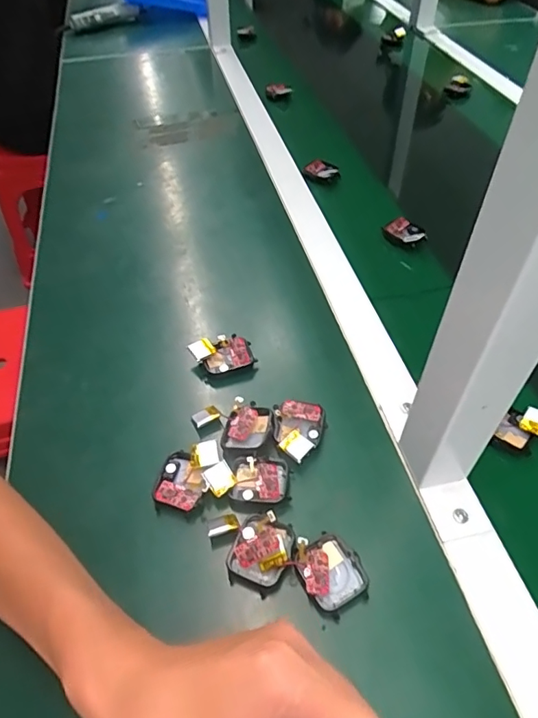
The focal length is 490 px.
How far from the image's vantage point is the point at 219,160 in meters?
0.68

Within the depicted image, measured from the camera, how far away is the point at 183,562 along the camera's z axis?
339mm

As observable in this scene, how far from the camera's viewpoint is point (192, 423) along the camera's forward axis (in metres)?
0.40

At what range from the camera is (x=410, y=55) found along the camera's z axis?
3.475ft

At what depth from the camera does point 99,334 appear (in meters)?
0.46

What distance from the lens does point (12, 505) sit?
32.1cm

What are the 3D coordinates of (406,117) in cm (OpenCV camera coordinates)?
(32.9, -57.7, 117.4)

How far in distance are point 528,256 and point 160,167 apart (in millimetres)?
571

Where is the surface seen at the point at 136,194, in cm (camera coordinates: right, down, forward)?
(-17.2, -21.4, 64.0)

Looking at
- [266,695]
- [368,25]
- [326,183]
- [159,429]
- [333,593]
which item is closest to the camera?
[266,695]

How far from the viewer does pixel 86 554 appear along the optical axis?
337 mm

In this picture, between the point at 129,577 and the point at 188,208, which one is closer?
the point at 129,577

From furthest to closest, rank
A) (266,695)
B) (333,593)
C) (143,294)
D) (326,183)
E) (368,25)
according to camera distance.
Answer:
(368,25)
(326,183)
(143,294)
(333,593)
(266,695)

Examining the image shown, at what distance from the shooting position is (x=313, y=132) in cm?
85.0

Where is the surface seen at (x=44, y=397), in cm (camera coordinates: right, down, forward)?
(-19.2, 3.3, 42.0)

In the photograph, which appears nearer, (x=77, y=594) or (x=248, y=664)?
(x=248, y=664)

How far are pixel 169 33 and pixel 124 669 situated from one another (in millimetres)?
1139

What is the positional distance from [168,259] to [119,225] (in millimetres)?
106

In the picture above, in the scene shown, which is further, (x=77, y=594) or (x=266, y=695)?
(x=77, y=594)

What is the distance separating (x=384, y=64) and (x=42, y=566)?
160.1 centimetres

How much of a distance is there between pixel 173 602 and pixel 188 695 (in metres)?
0.12

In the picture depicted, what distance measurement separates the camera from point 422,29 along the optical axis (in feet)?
3.33

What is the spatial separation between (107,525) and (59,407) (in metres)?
0.12
